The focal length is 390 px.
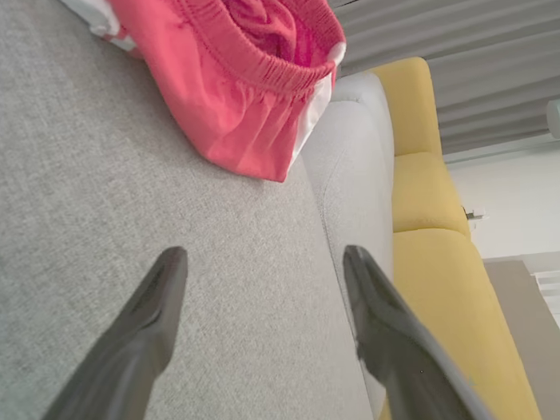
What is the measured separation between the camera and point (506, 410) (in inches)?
32.86

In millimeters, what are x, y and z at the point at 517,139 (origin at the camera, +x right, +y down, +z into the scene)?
(2087, -621, 3514)

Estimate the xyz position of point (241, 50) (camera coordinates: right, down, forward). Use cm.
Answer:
(-1.7, -7.0, 17.4)

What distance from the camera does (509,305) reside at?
1.612 meters

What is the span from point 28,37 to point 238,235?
140 mm

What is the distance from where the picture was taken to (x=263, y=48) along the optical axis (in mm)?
216

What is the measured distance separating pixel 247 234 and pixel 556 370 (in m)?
1.468

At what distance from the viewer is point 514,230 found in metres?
2.131

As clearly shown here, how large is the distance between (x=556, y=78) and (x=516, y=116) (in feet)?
1.288

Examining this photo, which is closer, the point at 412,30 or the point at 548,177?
the point at 548,177

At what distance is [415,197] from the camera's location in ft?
6.655

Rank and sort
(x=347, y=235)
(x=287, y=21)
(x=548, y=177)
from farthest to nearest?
(x=548, y=177) → (x=347, y=235) → (x=287, y=21)

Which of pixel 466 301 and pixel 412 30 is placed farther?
pixel 412 30

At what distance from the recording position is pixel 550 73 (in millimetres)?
3268

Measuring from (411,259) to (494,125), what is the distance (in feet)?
8.528

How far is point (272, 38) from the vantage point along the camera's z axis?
0.218 m

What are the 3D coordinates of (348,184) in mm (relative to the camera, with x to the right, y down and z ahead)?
(140, -52, 808)

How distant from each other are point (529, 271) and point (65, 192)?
2163 mm

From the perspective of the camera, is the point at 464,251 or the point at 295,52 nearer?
the point at 295,52

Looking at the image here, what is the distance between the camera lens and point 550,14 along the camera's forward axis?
3105mm

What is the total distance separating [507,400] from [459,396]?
40.33 inches

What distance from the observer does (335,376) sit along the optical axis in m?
0.354

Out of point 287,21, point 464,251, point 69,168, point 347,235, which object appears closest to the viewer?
point 69,168
